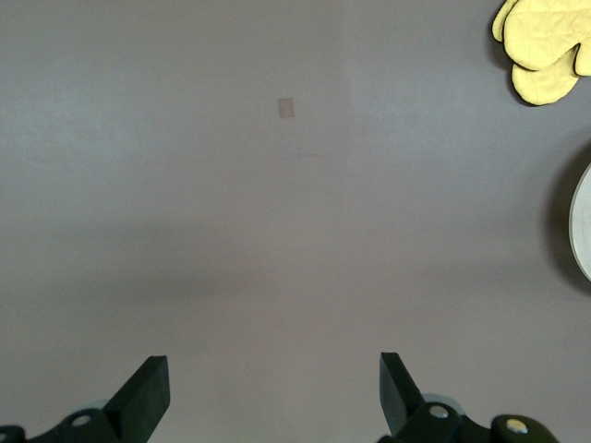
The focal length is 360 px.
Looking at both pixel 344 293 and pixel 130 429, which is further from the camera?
pixel 344 293

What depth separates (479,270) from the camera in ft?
1.983

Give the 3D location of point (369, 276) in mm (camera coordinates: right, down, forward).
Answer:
(120, 86, 603)

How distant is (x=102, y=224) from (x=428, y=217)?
53.4 cm

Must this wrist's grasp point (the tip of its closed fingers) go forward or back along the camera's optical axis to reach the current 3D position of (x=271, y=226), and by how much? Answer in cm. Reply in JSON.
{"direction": "forward", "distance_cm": 42.1}

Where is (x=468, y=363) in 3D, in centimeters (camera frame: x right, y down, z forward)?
(30.4, 24.6, 63.4)

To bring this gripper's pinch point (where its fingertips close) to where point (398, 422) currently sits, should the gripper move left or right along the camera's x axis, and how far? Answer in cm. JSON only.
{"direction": "right", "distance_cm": 4.5}

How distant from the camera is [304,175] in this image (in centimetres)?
57.2

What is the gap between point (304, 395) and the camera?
640 millimetres

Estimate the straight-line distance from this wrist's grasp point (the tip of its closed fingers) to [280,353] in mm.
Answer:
489

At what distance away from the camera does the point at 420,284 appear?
23.90 inches

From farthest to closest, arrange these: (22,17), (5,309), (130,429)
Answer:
(5,309) > (22,17) > (130,429)

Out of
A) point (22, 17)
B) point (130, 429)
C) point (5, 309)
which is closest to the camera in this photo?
point (130, 429)

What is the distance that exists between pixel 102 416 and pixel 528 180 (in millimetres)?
655

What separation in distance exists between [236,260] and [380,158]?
0.287 metres

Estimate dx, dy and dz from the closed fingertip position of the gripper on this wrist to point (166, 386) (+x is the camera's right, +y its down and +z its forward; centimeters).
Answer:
(-4.7, 0.8, -0.9)

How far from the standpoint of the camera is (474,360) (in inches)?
24.93

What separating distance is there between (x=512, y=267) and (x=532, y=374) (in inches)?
8.24

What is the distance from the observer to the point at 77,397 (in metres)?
0.634

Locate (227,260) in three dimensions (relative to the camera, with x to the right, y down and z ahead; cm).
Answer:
(-11.7, 5.8, 59.4)

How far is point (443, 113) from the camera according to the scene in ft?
1.834

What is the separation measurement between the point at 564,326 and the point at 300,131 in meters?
0.571

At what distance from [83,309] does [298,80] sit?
1.712ft

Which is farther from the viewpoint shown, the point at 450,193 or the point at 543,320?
the point at 543,320

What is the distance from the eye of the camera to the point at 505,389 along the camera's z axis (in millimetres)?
644

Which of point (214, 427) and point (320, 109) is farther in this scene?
point (214, 427)

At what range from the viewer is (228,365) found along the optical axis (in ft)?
2.059
